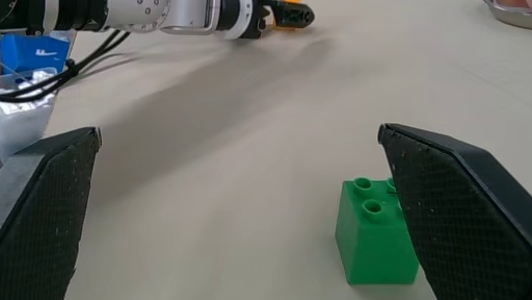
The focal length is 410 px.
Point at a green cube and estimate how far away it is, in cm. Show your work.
Pixel: (377, 253)
Opposite edges: (356, 178), (386, 283)
Size in the image = √((386 - 356)² + (283 - 178)²) = 109 px
True size ≈ 5.1 cm
Depth = focal length × true size / size in the image = 410 × 5.1 / 109 = 19.2 cm
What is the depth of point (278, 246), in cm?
22.0
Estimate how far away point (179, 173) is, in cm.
27.7
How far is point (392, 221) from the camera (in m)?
0.177
